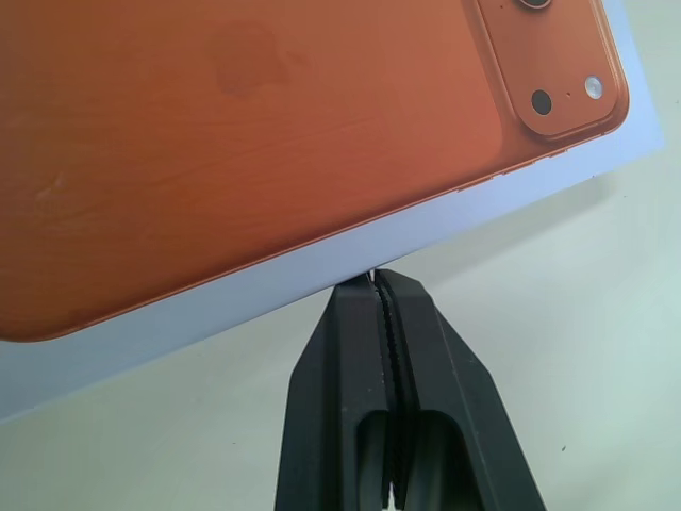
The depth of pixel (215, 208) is 8.9 cm.
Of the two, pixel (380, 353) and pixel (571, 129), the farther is pixel (571, 129).
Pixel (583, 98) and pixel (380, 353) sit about 10.1 cm from each other.
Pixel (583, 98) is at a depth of 11.9 cm.
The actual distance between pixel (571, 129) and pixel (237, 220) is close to 9.7 cm.
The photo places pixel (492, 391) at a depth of 6.5 cm.
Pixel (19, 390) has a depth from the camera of 7.7 cm.
